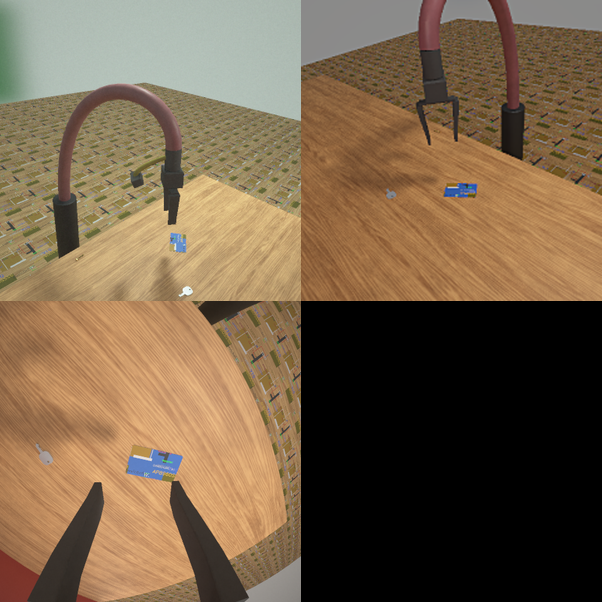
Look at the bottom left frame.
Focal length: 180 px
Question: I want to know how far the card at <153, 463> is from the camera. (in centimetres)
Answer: It's roughly 29.2 cm from the lens.

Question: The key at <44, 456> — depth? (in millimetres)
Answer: I'd say 267 mm.

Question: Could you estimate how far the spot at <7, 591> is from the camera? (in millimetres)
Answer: Close to 318 mm.

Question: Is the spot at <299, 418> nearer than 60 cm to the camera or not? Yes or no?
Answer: no

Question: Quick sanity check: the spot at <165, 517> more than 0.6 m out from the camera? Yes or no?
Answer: no

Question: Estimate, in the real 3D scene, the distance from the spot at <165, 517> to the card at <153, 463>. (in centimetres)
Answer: Somewhere around 13.3 cm.

